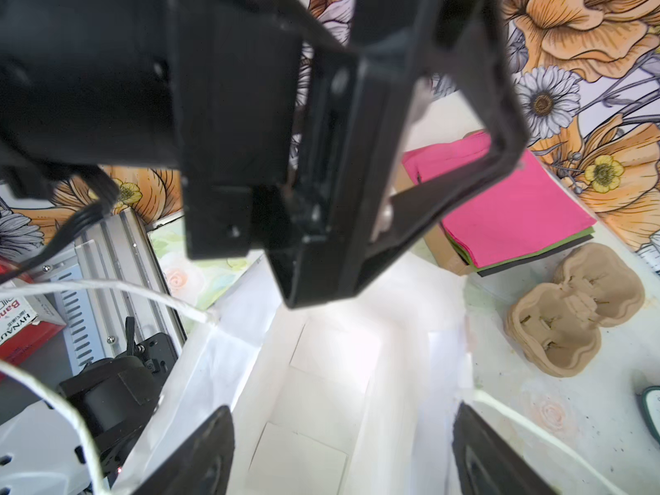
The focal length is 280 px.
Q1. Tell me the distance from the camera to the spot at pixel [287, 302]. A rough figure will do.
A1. 0.06 metres.

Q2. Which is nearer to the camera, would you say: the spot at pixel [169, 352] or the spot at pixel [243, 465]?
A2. The spot at pixel [243, 465].

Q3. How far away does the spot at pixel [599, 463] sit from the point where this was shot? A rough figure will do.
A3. 0.33 metres.

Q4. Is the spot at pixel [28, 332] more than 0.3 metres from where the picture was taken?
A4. Yes.

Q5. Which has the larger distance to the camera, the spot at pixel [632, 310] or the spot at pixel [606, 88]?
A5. The spot at pixel [606, 88].

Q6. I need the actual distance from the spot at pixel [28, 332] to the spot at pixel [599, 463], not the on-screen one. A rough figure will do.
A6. 0.75 metres.

